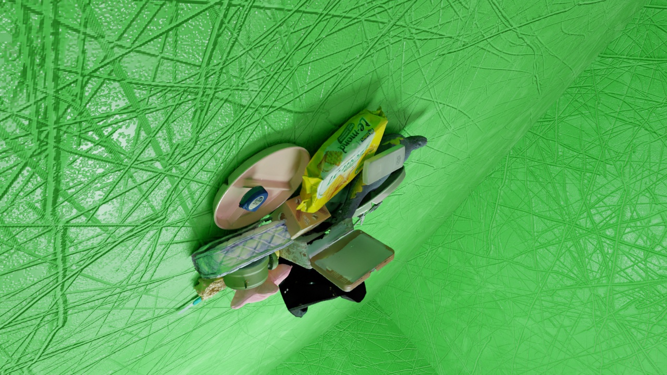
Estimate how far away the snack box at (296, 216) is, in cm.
111.4
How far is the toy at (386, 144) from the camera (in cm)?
121.9
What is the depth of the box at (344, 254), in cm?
118.7
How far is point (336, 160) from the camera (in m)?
0.990
